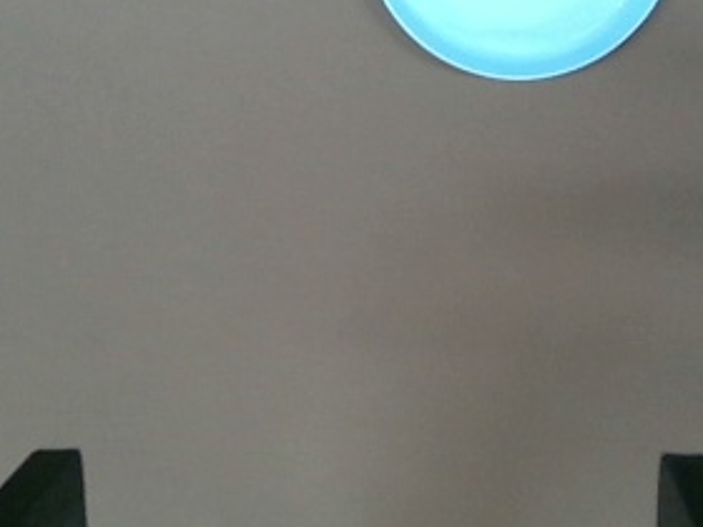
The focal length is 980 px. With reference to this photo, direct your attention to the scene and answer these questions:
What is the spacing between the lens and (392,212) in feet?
2.06

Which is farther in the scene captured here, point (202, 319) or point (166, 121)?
point (202, 319)

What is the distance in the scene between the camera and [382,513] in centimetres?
70.7

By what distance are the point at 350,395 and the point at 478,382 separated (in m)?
0.09

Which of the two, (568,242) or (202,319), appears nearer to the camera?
(568,242)

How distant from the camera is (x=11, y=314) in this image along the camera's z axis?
682 mm

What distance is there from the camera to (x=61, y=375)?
0.69m

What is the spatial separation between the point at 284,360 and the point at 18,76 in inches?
9.92

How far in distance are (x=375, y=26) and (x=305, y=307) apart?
7.57 inches

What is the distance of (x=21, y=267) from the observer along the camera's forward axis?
669 millimetres

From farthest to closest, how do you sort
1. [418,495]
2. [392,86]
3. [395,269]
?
[418,495], [395,269], [392,86]

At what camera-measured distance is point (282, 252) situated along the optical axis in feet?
2.12

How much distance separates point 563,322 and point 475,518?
0.16 m

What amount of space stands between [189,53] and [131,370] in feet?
0.73

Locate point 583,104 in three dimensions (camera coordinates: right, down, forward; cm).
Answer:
(14.5, -9.9, 59.2)

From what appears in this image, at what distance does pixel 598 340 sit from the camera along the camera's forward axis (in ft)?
2.12

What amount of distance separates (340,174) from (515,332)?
0.16m

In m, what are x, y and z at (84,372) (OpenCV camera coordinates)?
(-0.180, 0.072, 0.692)

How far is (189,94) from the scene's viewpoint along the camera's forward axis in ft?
2.02

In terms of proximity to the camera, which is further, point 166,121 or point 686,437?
point 686,437

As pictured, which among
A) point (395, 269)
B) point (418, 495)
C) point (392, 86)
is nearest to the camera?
point (392, 86)

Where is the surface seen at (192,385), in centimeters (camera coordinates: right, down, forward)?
(-10.7, 8.1, 68.7)

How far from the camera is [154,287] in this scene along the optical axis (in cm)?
66.5
